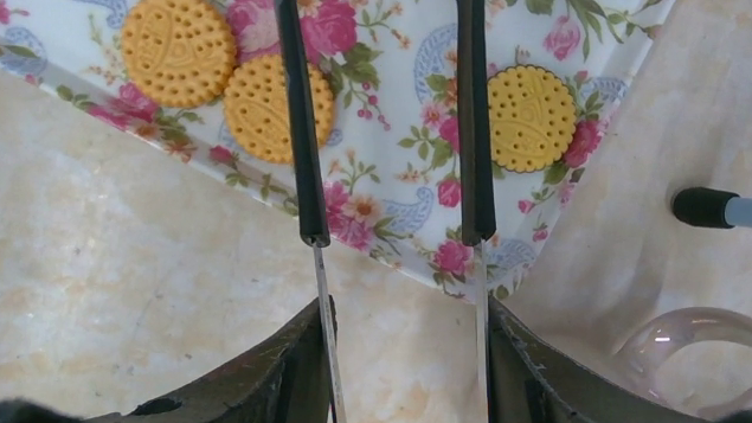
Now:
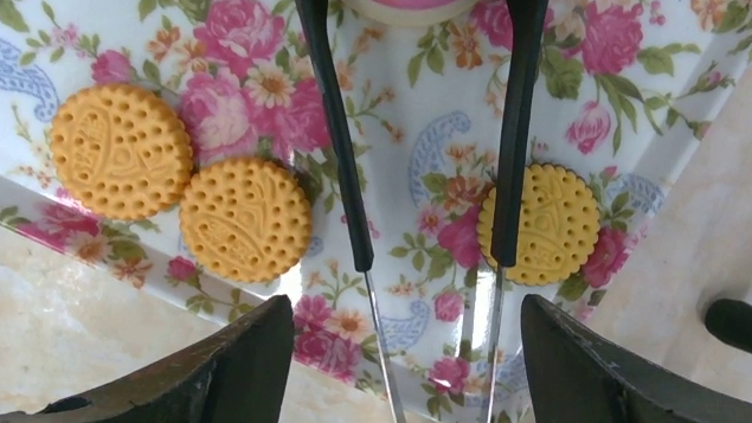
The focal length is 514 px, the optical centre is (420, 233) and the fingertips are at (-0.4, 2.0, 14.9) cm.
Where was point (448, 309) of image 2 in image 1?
[449, 195]
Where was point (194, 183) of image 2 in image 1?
[237, 73]
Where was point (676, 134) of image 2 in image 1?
[634, 40]
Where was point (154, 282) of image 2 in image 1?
[198, 160]
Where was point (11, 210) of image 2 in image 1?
[83, 96]
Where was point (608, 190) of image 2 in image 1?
[581, 91]
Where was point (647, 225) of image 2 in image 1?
[615, 112]
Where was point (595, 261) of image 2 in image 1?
[574, 148]
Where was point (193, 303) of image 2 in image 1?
[231, 178]
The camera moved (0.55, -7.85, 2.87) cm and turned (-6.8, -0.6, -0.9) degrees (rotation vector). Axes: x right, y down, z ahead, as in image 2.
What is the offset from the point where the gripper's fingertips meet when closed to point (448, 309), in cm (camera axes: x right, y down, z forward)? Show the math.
In image 1: (449, 195)
Lens distortion: small
Corrected for the turn = (449, 195) rotated by (6.8, 0.6, 0.9) degrees = (456, 133)
Parallax in y = 133 - 309 = -176 px
Pixels from centre = 133 - 233 = -100 px
Depth = (focal length · move down - pixels from centre · move ahead) / parallax = (514 · (-7.85) - (-100) · 2.87) / (-176) = (-4034.9 - (-287)) / (-176) = -3747.9 / (-176) = 21.3 cm
Right of the camera = (x - centre x) · depth / focal length = (448 - 420) · 21.3 / 514 = 1.2 cm
Down from the camera = (y - centre y) · depth / focal length = (309 - 233) · 21.3 / 514 = 3.1 cm
Offset = (right, down, depth) - fingertips = (1.2, 3.1, 21.3) - (-0.4, 2.0, 14.9) = (1.6, 1.1, 6.4) cm
Between the fingers? no
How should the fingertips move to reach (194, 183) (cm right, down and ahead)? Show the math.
In image 1: (237, 73)
Lens distortion: small
Corrected for the turn = (237, 73) rotated by (6.8, 0.6, 0.9) degrees = (238, 1)
Parallax in y = 1 - 183 = -182 px
Pixels from centre = 1 - 233 = -232 px
Depth = (focal length · move down - pixels from centre · move ahead) / parallax = (514 · (-7.85) - (-232) · 2.87) / (-182) = (-4034.9 - (-665.84)) / (-182) = -3369.06 / (-182) = 18.5 cm
Right of the camera = (x - centre x) · depth / focal length = (194 - 420) · 18.5 / 514 = -8.1 cm
Down from the camera = (y - centre y) · depth / focal length = (183 - 233) · 18.5 / 514 = -1.8 cm
Offset = (right, down, depth) - fingertips = (-8.1, -1.8, 18.5) - (-0.4, 2.0, 14.9) = (-7.7, -3.8, 3.6) cm
Between the fingers? no
